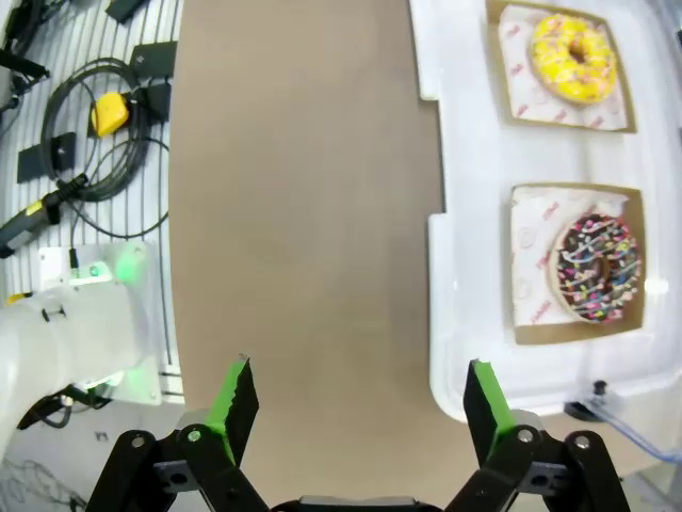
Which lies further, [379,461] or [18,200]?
[18,200]

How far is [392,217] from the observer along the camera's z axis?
13.00 inches

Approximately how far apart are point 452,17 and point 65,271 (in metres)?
0.612

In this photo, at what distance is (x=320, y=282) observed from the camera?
0.337 metres

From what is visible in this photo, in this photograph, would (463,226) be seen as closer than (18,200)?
Yes

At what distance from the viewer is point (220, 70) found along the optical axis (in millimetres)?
335

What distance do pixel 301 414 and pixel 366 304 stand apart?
0.400ft

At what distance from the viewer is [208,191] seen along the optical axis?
0.340 m

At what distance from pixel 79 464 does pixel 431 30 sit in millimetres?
2054

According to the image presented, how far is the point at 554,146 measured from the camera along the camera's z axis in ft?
1.011

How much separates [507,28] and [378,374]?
0.355 metres

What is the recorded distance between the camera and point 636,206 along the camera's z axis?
280 millimetres

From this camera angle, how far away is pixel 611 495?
0.213 ft

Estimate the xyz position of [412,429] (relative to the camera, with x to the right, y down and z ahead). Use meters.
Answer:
(0.067, 0.155, 0.338)

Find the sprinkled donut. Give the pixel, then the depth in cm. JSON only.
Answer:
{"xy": [597, 267], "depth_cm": 27.7}

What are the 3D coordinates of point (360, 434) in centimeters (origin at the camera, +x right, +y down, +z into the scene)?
(1.7, 16.0, 34.1)

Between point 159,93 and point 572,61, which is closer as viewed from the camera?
point 572,61

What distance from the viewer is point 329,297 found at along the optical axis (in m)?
0.337
